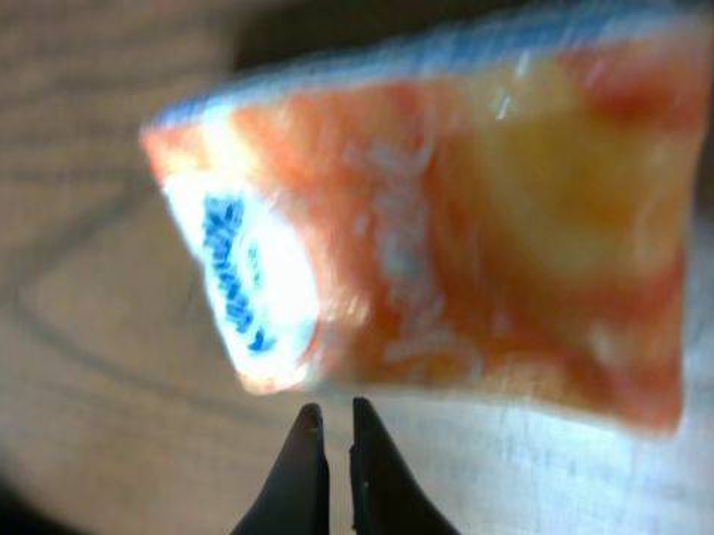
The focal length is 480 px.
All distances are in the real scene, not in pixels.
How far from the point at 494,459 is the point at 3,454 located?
0.866ft

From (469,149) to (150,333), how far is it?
11.2 centimetres

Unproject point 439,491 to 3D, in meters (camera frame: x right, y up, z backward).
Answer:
(0.021, -0.058, -0.127)

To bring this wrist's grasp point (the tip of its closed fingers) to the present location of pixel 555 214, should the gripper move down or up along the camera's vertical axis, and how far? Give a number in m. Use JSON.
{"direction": "up", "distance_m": 0.042}

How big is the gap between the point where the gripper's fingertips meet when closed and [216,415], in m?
0.07

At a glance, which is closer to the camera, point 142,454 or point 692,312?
point 692,312

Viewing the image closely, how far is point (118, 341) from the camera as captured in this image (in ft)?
0.49

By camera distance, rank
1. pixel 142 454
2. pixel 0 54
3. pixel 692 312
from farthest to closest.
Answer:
pixel 142 454 → pixel 0 54 → pixel 692 312

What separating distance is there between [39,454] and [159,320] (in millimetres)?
153

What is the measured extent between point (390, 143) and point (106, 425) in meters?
0.17

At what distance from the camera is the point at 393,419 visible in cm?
12.1

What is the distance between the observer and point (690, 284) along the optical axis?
0.265ft

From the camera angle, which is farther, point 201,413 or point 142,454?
point 142,454

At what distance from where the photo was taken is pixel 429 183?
78mm

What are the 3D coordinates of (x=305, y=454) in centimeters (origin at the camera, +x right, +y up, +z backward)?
(-0.8, -2.8, -7.2)

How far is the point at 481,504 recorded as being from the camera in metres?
0.12

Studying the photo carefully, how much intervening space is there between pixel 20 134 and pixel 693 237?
15.1cm

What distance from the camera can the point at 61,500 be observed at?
0.805 ft

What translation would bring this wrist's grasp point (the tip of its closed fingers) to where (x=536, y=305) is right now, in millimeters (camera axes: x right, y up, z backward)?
(36, 28, 13)

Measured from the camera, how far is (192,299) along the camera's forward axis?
12.7 centimetres

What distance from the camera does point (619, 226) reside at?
7.3cm

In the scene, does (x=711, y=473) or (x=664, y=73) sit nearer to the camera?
(x=664, y=73)

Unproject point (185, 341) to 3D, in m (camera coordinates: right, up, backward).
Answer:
(-0.050, -0.021, -0.137)

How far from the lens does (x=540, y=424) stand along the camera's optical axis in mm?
105

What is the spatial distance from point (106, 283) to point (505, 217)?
0.381ft

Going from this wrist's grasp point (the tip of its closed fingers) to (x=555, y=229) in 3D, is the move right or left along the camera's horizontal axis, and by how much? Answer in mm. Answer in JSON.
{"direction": "right", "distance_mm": 37}

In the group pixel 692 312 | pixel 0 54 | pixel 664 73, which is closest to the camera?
pixel 664 73
